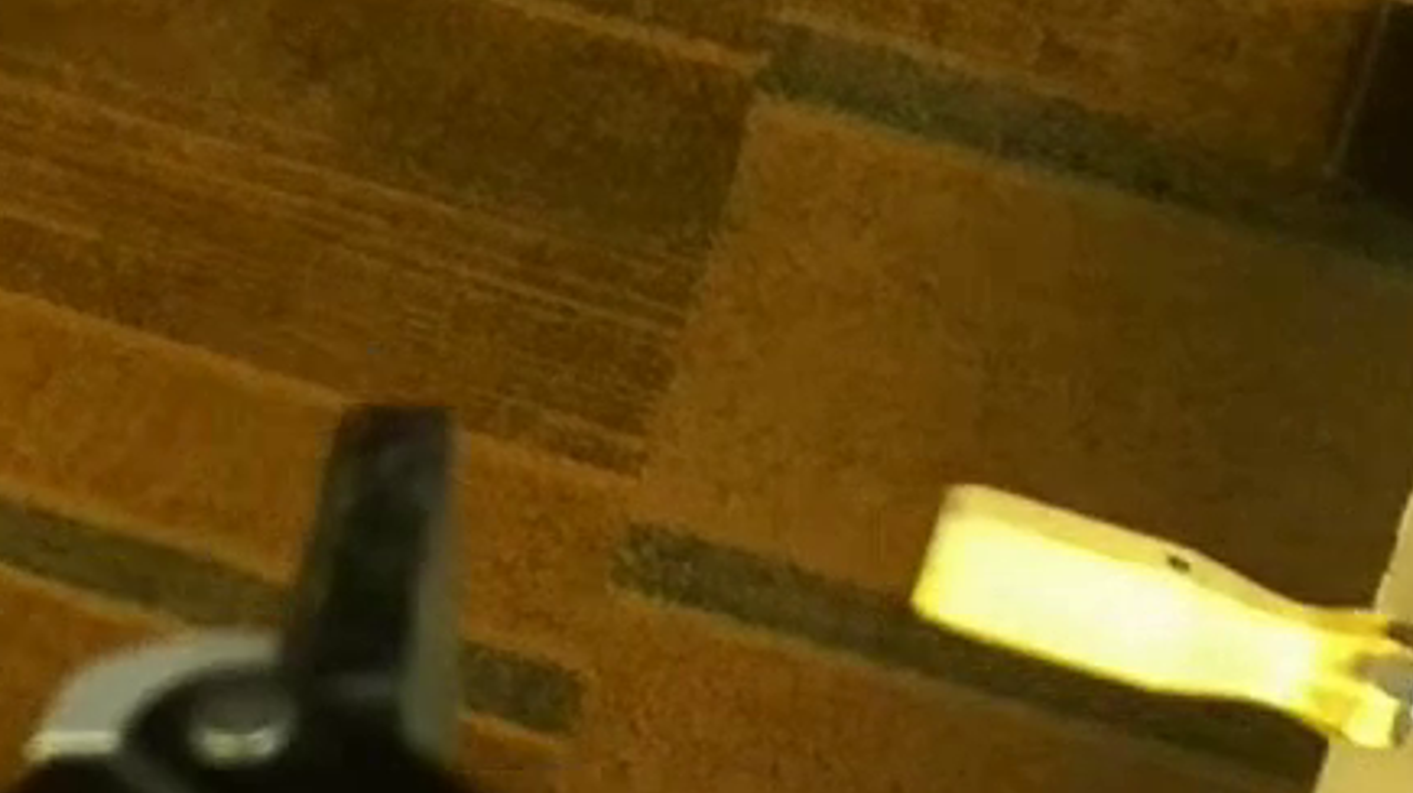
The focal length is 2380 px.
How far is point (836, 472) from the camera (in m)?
1.56
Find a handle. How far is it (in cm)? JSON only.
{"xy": [1148, 612], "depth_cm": 59.5}
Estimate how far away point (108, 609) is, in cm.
164.0
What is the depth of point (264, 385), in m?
1.61
